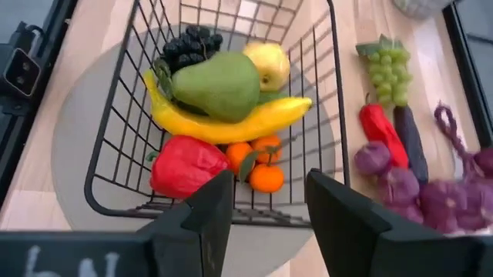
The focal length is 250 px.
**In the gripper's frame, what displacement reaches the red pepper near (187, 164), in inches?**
2.8 in left / 2.4 in down / 5.3 in forward

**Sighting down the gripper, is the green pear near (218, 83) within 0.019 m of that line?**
no

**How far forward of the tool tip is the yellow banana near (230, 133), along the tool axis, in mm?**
about 182 mm

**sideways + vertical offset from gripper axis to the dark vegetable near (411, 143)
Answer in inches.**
9.9 in right / 3.6 in down

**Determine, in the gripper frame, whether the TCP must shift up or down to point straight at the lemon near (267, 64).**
up

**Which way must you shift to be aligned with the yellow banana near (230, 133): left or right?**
left

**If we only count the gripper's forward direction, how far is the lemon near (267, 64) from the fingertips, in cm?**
about 24.4 cm

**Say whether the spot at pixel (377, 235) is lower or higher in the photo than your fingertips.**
lower

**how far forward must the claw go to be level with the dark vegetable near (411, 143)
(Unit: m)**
about 0.267 m

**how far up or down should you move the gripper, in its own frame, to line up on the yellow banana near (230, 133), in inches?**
1.7 in down

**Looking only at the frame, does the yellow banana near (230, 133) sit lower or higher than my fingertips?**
higher

